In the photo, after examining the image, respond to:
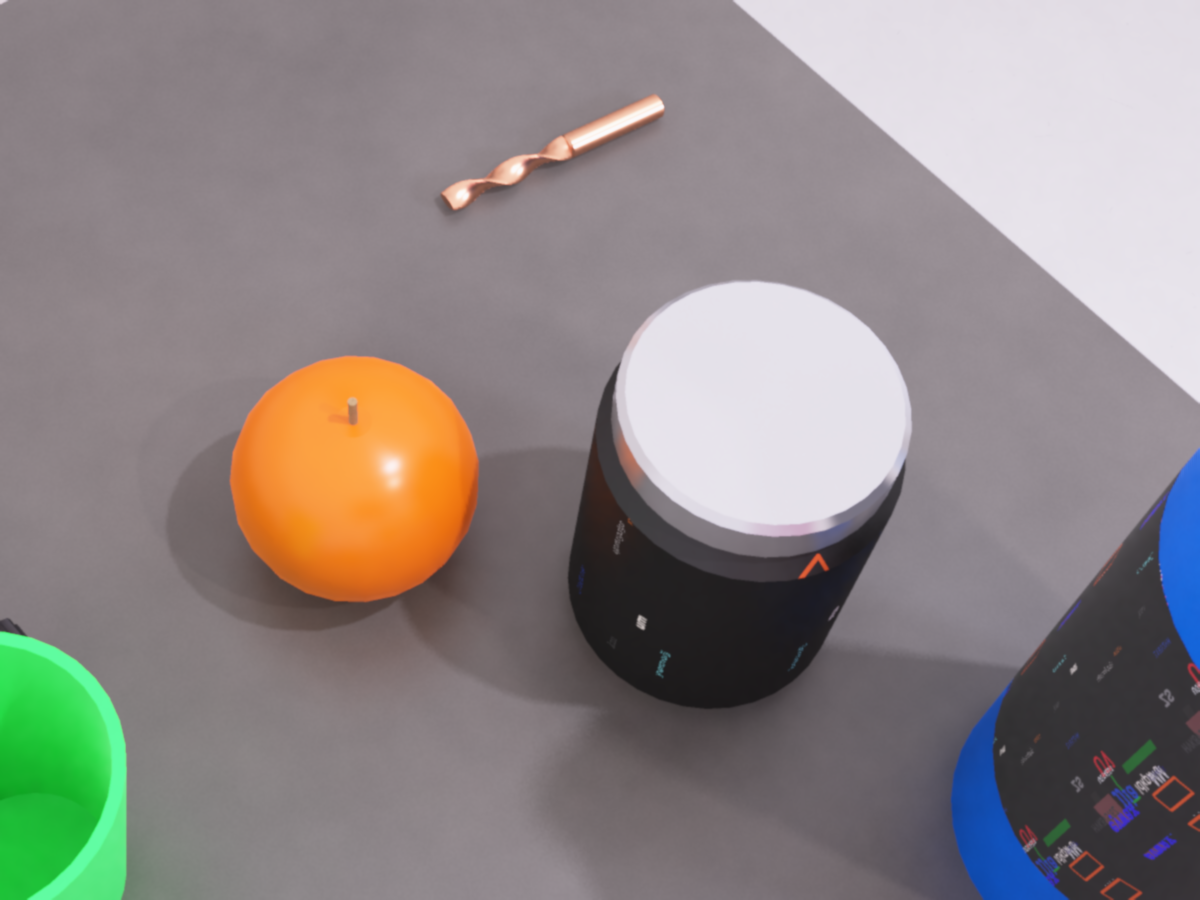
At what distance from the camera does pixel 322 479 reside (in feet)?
1.480

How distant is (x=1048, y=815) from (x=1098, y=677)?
0.055 metres

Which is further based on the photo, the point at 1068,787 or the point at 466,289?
the point at 466,289

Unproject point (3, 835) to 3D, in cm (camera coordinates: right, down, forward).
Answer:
(-15.6, 10.1, 45.3)

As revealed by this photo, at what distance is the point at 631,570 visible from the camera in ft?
1.435

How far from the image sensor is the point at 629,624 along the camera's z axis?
0.460 metres

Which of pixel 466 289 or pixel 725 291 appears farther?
pixel 466 289

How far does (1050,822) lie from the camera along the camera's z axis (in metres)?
0.422

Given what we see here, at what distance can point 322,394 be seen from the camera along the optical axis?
1.514 feet

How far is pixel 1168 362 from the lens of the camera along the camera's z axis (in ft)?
4.452

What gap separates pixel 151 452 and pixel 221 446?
0.021 m

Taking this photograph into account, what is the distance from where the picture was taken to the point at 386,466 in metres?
0.453

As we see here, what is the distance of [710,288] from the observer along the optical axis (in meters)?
0.432

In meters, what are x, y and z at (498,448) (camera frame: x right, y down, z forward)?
(-0.031, 0.000, 0.530)

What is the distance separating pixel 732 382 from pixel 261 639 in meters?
0.163

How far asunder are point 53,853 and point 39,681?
0.066m

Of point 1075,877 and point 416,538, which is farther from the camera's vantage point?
point 416,538

